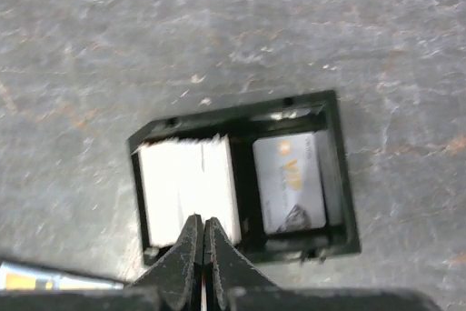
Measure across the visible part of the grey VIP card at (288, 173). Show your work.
Real size ≈ 9.0 cm
Edge pixels: (283, 135), (296, 230)
Size in pixels = √((296 − 283)² + (230 − 135)²) = 96 px
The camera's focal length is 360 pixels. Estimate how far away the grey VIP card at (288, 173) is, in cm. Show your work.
Depth = focal length × real size ÷ size in pixels = 360 × 9.0 ÷ 96 = 33.8 cm
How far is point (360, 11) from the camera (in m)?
0.330
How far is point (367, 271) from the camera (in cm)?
32.3
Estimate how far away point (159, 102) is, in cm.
35.9
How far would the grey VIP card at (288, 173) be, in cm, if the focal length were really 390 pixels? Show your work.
Depth = focal length × real size ÷ size in pixels = 390 × 9.0 ÷ 96 = 36.6 cm
